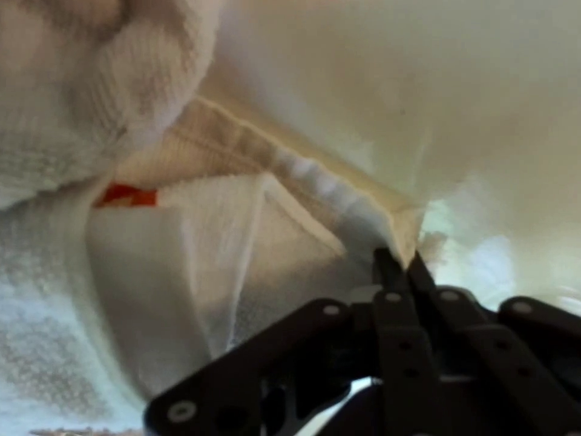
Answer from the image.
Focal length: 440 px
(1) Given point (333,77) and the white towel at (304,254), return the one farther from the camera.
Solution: That would be the white towel at (304,254).
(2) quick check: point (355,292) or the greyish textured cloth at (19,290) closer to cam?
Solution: Pretty sure it's the greyish textured cloth at (19,290).
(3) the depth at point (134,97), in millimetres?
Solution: The depth is 100 mm.
